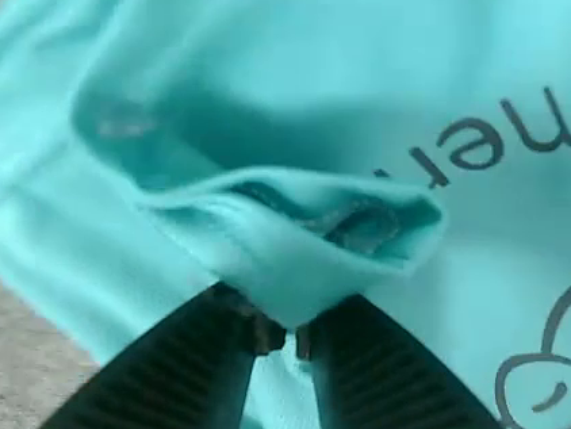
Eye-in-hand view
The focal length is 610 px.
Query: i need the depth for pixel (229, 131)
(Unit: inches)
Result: Estimated at 5.0 inches.
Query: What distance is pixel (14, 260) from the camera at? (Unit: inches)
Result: 6.2 inches or so.
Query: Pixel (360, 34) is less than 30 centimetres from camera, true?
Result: yep
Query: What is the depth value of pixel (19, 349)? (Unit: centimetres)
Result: Close to 20.2 centimetres.
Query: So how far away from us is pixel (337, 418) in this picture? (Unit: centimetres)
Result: Somewhere near 9.2 centimetres.
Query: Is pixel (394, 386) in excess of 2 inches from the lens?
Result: yep
